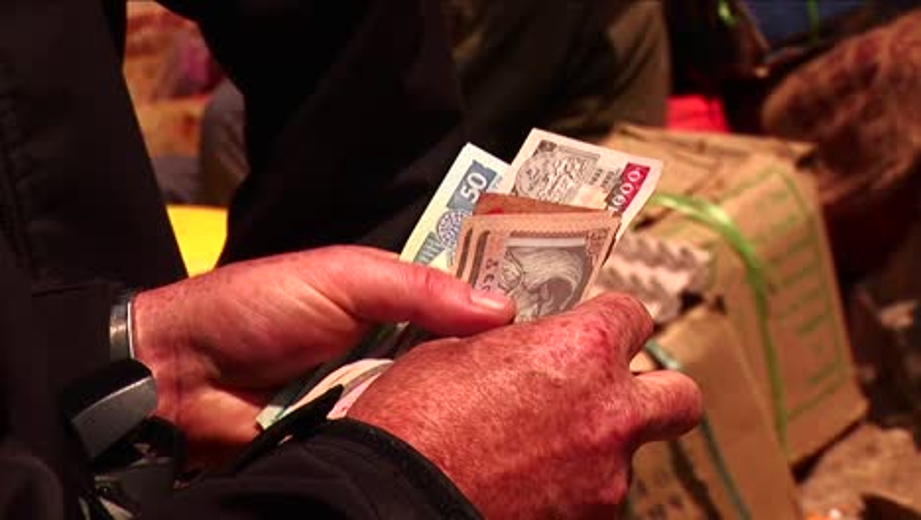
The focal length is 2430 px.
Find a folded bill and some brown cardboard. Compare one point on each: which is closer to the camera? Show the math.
Folded bill: pixel (536, 257), depth ≈ 96.0 cm
Brown cardboard: pixel (788, 272), depth ≈ 162.2 cm
Compare the depths: 96.0 < 162.2
Closer: folded bill
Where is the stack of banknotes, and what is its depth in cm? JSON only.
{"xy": [518, 233], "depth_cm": 96.1}
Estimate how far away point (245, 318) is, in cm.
98.2
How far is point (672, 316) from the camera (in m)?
1.467
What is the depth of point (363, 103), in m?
1.080
